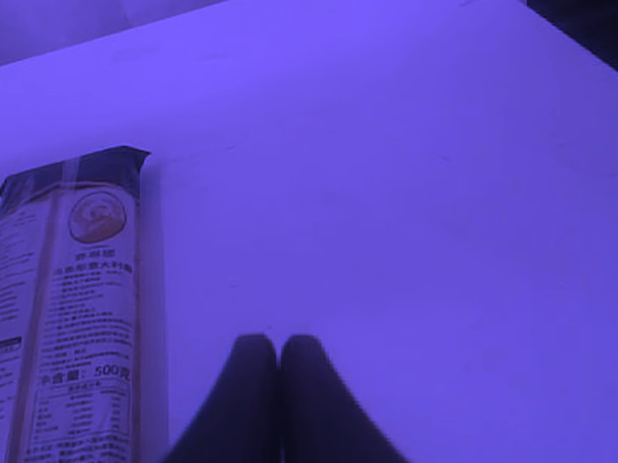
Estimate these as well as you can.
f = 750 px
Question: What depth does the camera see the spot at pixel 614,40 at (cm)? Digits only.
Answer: 183.7

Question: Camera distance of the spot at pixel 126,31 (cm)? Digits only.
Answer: 73.0

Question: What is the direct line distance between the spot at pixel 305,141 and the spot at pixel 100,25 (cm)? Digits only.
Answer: 37.9

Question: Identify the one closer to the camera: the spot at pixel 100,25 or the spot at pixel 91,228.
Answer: spot at pixel 91,228

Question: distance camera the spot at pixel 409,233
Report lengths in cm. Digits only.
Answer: 40.1

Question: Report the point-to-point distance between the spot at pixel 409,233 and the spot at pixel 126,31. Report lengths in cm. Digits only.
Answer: 45.1

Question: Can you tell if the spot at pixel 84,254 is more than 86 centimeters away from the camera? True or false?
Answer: False.

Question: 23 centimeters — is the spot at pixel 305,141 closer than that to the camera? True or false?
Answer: False.

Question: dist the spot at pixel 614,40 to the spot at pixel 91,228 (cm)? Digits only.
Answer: 171.7

